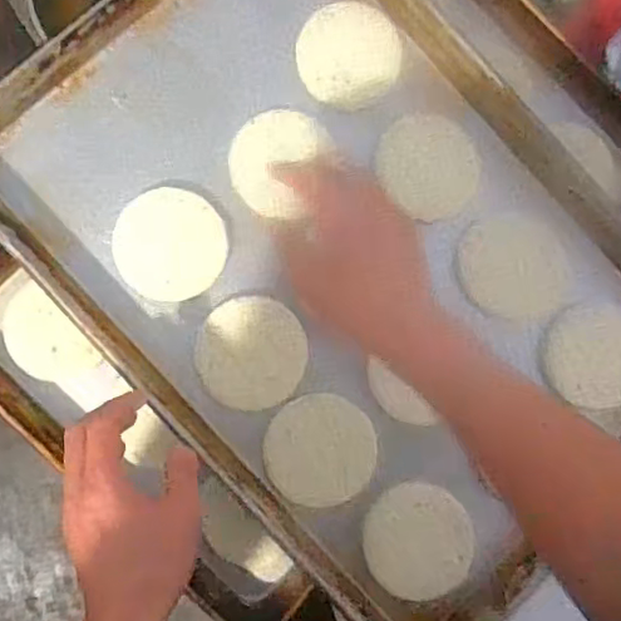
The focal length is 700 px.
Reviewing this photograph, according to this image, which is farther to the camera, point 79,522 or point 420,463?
point 420,463

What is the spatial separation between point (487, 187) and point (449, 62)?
11.7 centimetres

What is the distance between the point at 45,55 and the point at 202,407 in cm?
32.3

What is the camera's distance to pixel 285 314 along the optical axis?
610 mm

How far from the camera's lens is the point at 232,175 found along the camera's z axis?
61.5 centimetres

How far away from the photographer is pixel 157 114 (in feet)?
2.001

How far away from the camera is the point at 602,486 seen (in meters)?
0.429

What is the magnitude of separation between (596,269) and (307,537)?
35.1 cm

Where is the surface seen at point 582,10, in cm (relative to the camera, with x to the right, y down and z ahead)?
(26.6, -29.3, 67.1)

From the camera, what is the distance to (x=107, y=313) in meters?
0.601

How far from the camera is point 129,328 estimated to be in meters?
0.603

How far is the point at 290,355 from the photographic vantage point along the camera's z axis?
609mm

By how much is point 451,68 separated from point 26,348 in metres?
0.454

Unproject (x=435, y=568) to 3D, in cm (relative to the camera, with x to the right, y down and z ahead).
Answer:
(10.6, 21.7, 60.2)

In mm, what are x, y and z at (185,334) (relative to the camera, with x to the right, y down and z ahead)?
(-108, 20, 606)

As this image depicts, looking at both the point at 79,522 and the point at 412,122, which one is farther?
the point at 412,122

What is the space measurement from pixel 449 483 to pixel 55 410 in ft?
1.166

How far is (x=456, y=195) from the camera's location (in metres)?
0.633

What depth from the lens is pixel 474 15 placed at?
26.83 inches

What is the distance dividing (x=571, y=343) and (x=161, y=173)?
1.305ft
